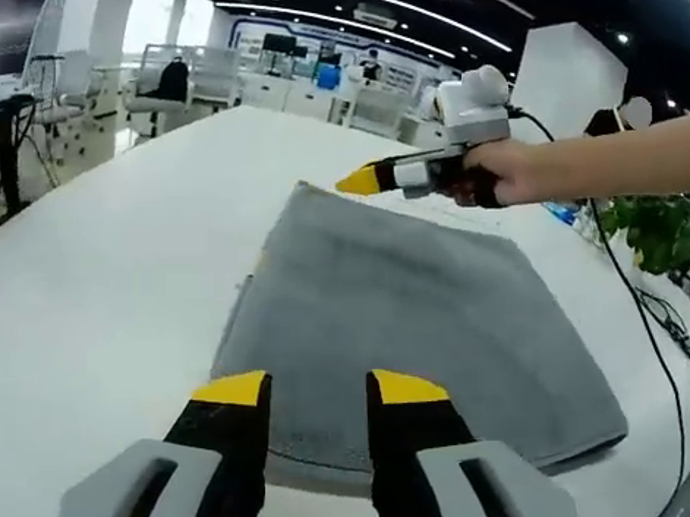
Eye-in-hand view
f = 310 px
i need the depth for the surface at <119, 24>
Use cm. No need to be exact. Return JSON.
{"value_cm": 234}

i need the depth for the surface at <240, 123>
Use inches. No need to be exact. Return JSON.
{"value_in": 27}

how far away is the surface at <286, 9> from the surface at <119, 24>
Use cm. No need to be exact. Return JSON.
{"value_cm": 320}

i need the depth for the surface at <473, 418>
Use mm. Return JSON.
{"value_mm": 187}

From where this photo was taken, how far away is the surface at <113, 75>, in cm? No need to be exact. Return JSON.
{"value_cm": 219}

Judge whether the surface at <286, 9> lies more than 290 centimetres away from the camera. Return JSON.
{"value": true}

